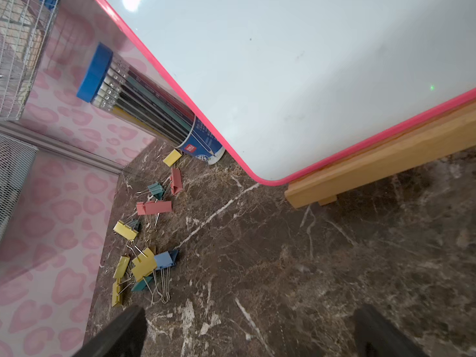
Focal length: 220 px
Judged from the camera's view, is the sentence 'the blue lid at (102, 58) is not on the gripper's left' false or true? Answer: false
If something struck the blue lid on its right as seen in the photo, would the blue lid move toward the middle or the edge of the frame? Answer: the edge
